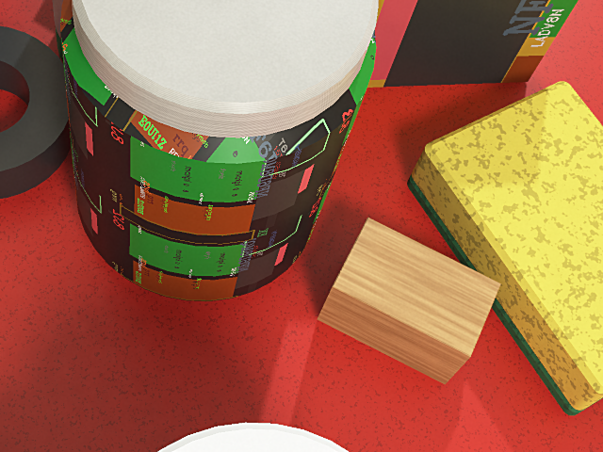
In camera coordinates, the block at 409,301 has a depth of 326 millimetres.
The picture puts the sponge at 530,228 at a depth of 347 millimetres.
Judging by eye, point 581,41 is 425 millimetres from the camera.
